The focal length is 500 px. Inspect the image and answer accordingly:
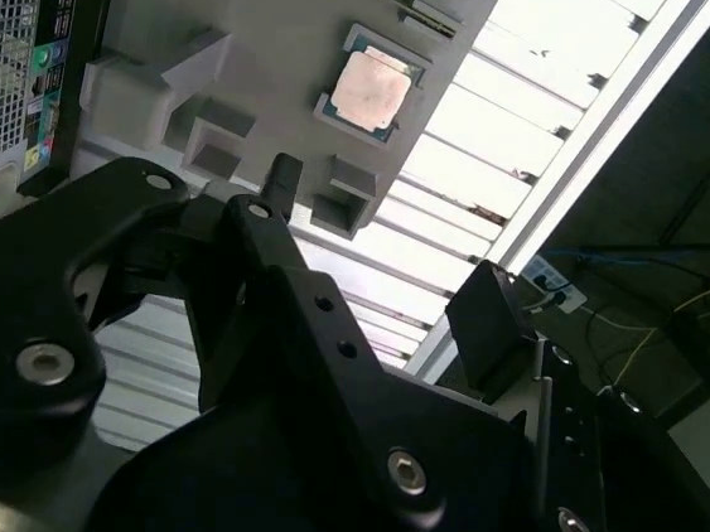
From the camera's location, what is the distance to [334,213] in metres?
0.363

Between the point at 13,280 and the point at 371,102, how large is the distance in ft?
0.935

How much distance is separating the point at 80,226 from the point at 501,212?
0.348 m

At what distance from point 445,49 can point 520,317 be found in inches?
9.54

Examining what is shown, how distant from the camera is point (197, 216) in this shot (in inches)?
4.12

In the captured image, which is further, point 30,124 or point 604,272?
point 604,272

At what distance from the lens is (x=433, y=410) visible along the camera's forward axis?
8.5cm

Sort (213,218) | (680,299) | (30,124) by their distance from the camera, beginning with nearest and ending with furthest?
(213,218) → (30,124) → (680,299)

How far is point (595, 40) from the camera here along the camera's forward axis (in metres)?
0.320

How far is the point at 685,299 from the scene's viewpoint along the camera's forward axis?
1.388 meters

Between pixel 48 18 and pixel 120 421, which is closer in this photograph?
pixel 48 18

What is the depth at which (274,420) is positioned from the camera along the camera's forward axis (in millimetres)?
71

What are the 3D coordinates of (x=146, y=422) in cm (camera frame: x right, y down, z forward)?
(-21.9, 16.5, 52.7)

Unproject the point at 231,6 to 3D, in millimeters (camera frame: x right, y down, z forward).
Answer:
(-77, -162, 306)

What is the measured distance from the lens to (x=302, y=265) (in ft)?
0.317

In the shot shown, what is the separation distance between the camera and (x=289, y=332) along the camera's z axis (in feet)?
0.262

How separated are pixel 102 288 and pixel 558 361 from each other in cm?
9.6

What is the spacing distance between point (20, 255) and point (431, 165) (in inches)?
12.75

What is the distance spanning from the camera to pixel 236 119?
0.332 metres

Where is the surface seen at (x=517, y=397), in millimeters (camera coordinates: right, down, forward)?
(34, 28, 106)

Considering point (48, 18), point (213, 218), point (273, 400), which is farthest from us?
point (48, 18)

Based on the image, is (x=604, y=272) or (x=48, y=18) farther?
(x=604, y=272)

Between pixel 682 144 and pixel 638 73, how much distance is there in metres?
1.005
